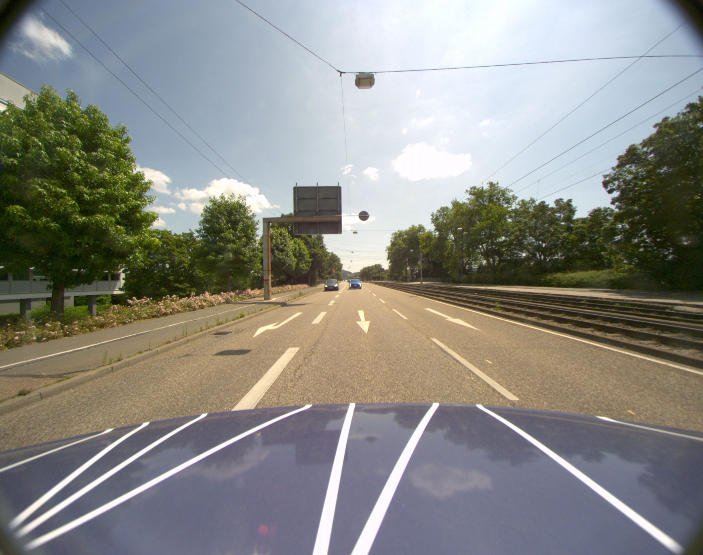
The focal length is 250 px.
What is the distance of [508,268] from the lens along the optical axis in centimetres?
3641

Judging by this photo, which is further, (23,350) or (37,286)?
(37,286)

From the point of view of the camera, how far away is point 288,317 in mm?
11012

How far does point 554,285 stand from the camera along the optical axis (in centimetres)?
2769

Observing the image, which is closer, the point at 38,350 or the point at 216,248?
the point at 38,350

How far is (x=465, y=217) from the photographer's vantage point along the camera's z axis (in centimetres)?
4104

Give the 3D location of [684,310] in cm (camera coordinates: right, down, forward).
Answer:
(1184, 110, 880)

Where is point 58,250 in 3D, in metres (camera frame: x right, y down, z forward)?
(-8.73, -0.88, 7.31)

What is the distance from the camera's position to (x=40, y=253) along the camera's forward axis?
7232mm

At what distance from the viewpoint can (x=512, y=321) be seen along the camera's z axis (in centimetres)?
814

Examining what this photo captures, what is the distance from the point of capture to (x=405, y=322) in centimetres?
883

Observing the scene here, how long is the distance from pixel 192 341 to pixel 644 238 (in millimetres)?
32950

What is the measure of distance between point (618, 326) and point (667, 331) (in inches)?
44.8

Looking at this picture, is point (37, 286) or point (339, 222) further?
point (37, 286)

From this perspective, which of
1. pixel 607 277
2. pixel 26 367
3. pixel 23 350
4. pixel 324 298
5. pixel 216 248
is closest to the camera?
pixel 26 367

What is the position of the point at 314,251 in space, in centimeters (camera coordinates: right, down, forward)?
(-718, -549, 4659)

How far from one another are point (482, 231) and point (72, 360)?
159ft

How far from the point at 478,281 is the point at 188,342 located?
45.4 meters

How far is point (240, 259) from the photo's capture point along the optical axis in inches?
710

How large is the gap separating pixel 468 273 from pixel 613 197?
34.7 meters

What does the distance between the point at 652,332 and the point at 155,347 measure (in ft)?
42.3

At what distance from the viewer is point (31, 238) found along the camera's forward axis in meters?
6.64

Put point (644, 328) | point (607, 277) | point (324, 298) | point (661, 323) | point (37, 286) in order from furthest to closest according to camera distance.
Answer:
point (37, 286) > point (607, 277) > point (324, 298) > point (661, 323) > point (644, 328)
